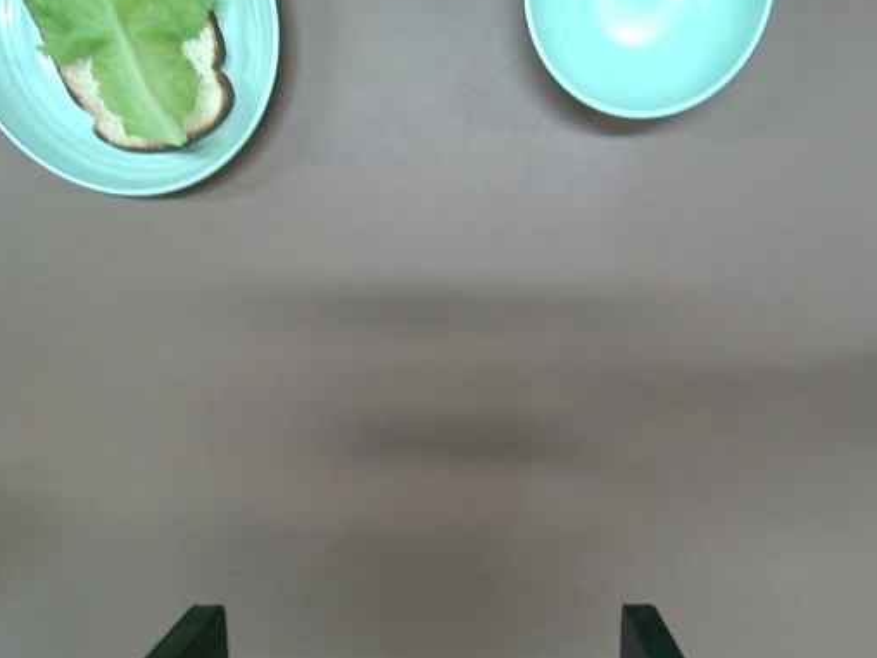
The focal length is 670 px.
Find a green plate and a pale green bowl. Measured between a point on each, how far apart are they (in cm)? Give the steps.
Green plate: pixel (247, 83), depth ≈ 42.3 cm
Pale green bowl: pixel (648, 23), depth ≈ 40.6 cm
Gap in the image plane ≈ 25.2 cm
Depth gap = 42.3 - 40.6 = 1.7 cm
Distance = √(gap in the image plane² + depth gap²) = √(25.2² + 1.7²) = 25.3 cm
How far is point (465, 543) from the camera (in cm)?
51.4
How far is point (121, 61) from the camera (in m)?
0.390
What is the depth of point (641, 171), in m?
0.438
